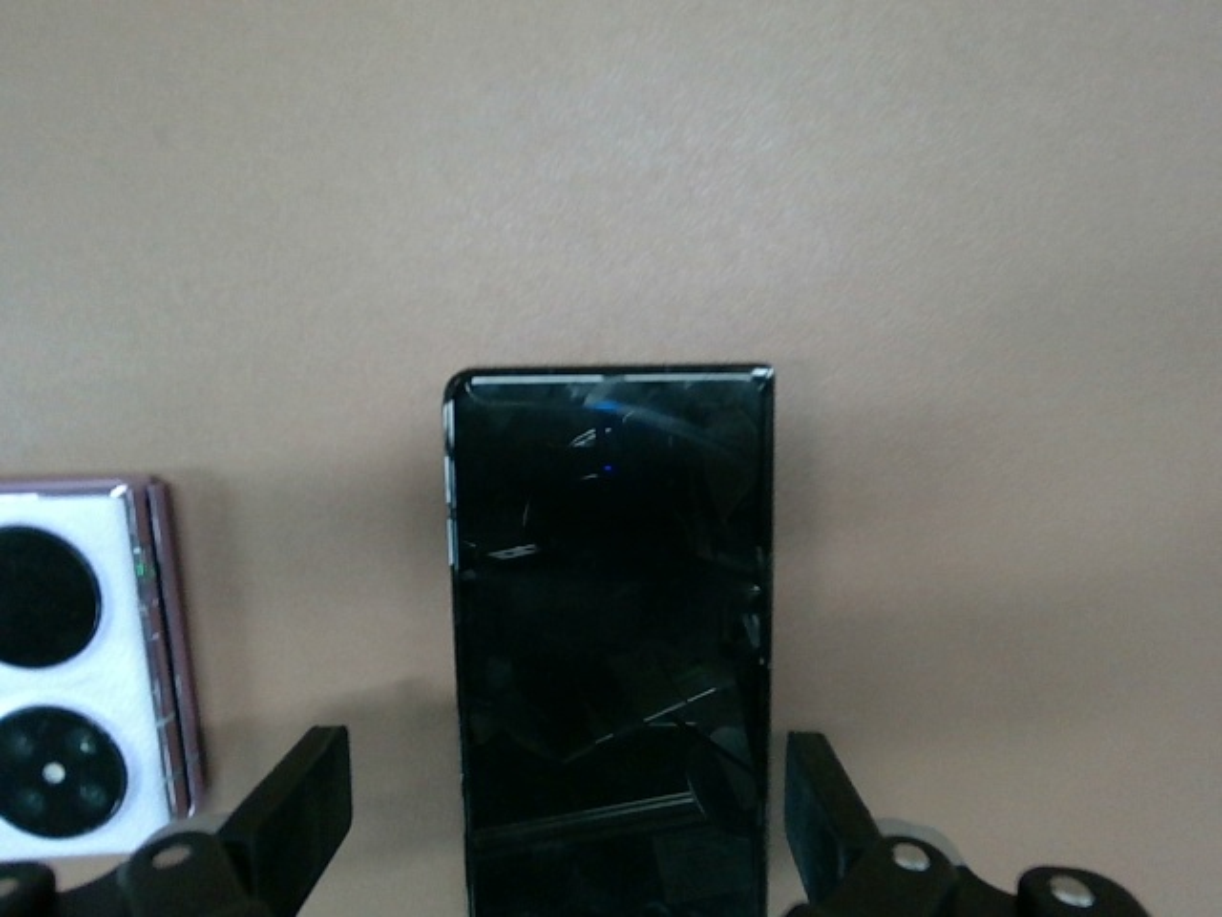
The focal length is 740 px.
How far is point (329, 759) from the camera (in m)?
0.141
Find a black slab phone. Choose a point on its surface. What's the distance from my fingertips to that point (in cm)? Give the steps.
Where the fingertips would meet: pixel (570, 746), depth ≈ 16.4 cm
Black slab phone: pixel (608, 488), depth ≈ 15.6 cm
Forward = object depth − fingertip depth = 15.6 − 16.4 = -0.8 cm
Right of the fingertips ≈ 0.8 cm
Down from the fingertips ≈ -5.8 cm
Total distance = √(forward² + right² + down²) = √((-0.8)² + 0.8² + (-5.8)²) = 5.9 cm
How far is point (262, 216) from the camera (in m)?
0.159
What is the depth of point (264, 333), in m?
0.163
